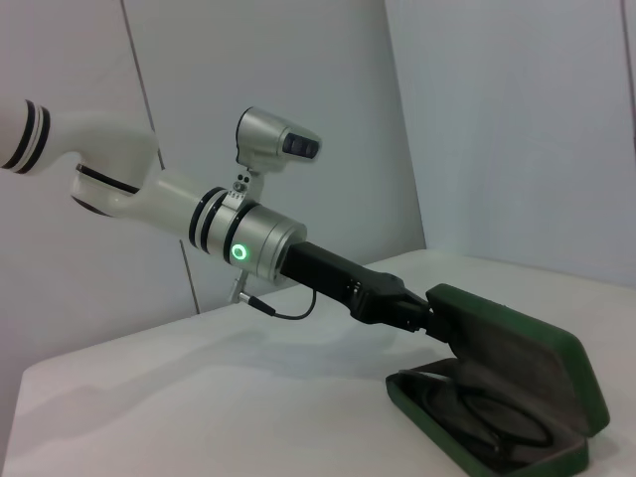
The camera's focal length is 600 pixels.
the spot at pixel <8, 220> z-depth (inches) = 29
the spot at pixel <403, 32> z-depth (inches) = 34
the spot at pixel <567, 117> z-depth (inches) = 25
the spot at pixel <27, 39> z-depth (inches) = 28
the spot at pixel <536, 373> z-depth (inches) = 16
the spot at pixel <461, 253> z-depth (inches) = 35
